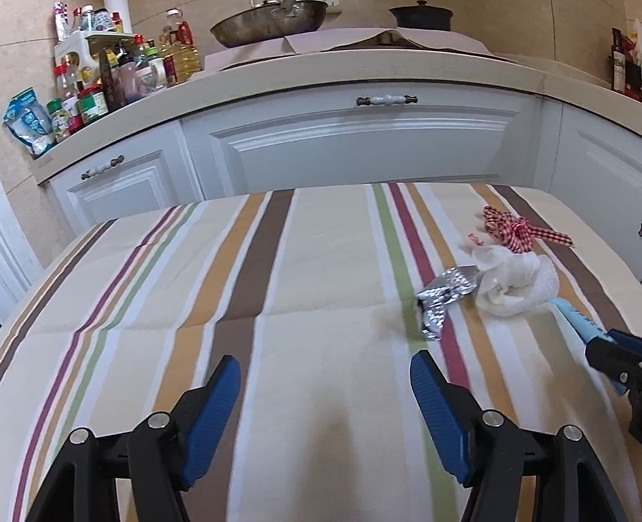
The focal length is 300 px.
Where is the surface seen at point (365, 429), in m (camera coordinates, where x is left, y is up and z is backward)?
(-0.022, -0.083, -0.132)

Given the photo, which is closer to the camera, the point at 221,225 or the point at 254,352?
the point at 254,352

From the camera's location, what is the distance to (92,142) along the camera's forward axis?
454mm

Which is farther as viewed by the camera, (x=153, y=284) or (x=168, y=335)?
(x=153, y=284)

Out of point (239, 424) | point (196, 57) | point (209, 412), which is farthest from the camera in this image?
point (196, 57)

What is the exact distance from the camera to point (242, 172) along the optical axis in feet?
1.889

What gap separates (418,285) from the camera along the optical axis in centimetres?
21.1

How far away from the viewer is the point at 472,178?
62.5 centimetres

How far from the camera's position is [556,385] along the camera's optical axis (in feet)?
0.410

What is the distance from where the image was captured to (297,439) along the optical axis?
13.1 cm

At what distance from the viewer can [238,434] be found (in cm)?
13.5

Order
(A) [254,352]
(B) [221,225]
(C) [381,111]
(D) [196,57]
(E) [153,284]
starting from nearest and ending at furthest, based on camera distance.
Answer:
1. (A) [254,352]
2. (E) [153,284]
3. (B) [221,225]
4. (C) [381,111]
5. (D) [196,57]

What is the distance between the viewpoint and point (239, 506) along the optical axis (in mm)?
103

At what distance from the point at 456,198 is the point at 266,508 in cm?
33.5

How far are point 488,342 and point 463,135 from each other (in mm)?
554

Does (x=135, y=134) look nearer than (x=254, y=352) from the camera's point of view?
No

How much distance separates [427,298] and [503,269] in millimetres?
65

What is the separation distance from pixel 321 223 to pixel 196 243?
135mm

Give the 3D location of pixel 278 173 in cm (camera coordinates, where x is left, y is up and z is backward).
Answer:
(8.4, 17.5, -58.2)

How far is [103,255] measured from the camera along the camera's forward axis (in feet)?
1.064

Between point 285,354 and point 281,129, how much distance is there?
474 millimetres

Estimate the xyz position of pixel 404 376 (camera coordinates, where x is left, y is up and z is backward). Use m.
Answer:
(-0.046, -0.063, -0.153)

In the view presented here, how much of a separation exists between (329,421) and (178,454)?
93 millimetres
